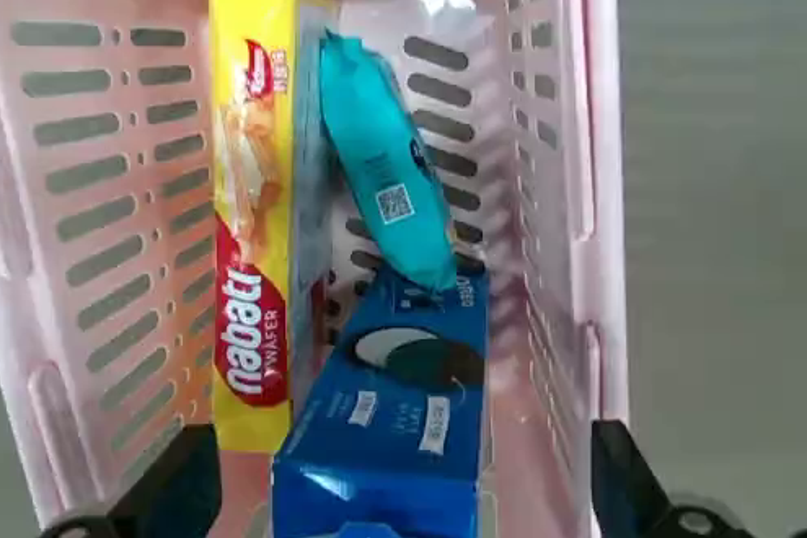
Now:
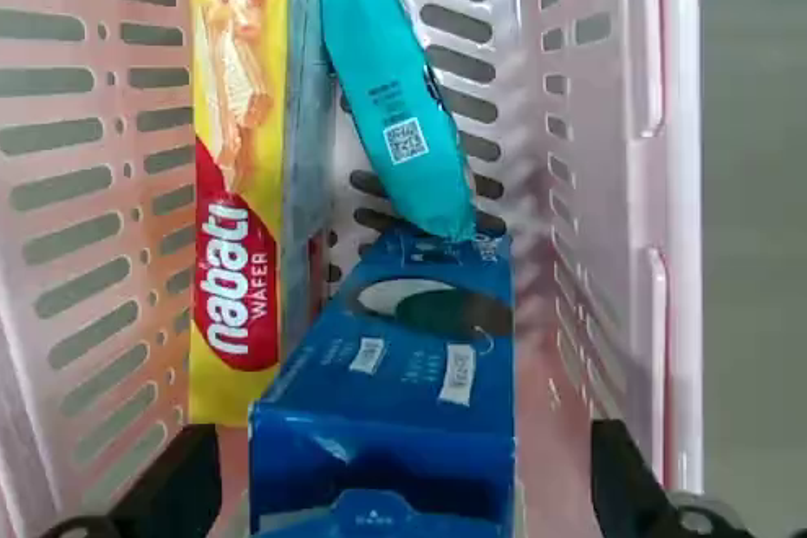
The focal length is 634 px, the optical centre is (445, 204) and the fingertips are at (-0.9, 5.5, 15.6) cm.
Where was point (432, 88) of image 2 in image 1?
[418, 158]
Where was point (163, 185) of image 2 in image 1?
[185, 241]
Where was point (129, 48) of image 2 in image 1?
[154, 127]
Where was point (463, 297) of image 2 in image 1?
[443, 347]
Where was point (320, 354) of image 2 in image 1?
[325, 407]
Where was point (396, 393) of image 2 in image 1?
[385, 444]
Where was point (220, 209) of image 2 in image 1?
[238, 275]
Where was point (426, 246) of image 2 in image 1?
[413, 292]
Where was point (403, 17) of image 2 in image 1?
[391, 96]
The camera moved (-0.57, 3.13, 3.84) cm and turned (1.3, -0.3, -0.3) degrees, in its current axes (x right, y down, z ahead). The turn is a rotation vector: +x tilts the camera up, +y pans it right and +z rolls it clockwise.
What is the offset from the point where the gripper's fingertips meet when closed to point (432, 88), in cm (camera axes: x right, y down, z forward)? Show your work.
In image 1: (418, 158)
Lens distortion: small
Corrected for the turn = (418, 158) rotated by (-1.3, 0.3, 0.3) degrees = (422, 172)
Parallax in y = 172 - 88 = 84 px
Pixels from centre = 172 - 204 = -32 px
Depth = (focal length * move down - pixels from centre * move ahead) / parallax = (634 * 3.13 - (-32) * 3.84) / 84 = (1984.42 - (-122.88)) / 84 = 2107.3 / 84 = 25.1 cm
Right of the camera = (x - centre x) * depth / focal length = (432 - 445) * 25.1 / 634 = -0.5 cm
Down from the camera = (y - centre y) * depth / focal length = (88 - 204) * 25.1 / 634 = -4.6 cm
From the fingertips = (right, down, depth) - fingertips = (-0.5, -4.6, 25.1) - (-0.9, 5.5, 15.6) = (0.4, -10.1, 9.5) cm
Between the fingers? no
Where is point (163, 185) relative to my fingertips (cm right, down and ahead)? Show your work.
In image 1: (185, 241)
Lens distortion: small
Corrected for the turn = (185, 241) rotated by (-1.3, 0.3, 0.3) degrees = (188, 254)
Parallax in y = 254 - 185 = 69 px
Pixels from centre = 254 - 204 = 50 px
Depth = (focal length * move down - pixels from centre * move ahead) / parallax = (634 * 3.13 - 50 * 3.84) / 69 = (1984.42 - 192) / 69 = 1792.42 / 69 = 26.0 cm
Right of the camera = (x - centre x) * depth / focal length = (163 - 445) * 26.0 / 634 = -11.6 cm
Down from the camera = (y - centre y) * depth / focal length = (185 - 204) * 26.0 / 634 = -0.8 cm
From the fingertips = (right, down, depth) - fingertips = (-11.6, -0.8, 26.0) - (-0.9, 5.5, 15.6) = (-10.7, -6.3, 10.4) cm
Between the fingers? no
